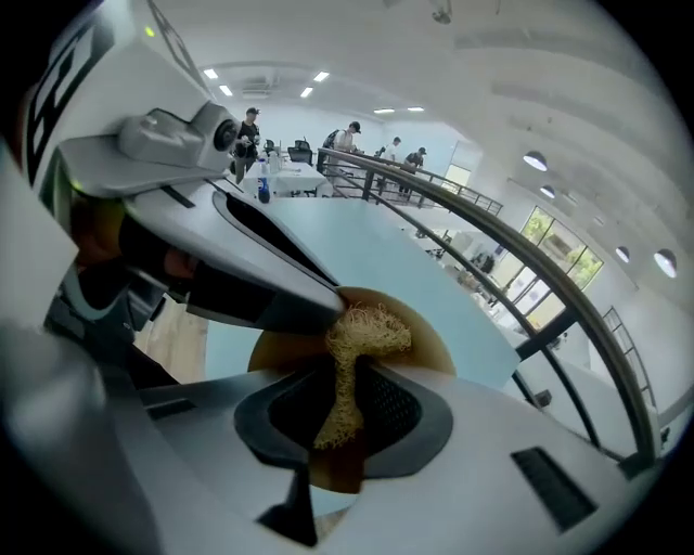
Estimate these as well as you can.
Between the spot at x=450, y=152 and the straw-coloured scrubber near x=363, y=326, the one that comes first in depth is the straw-coloured scrubber near x=363, y=326.
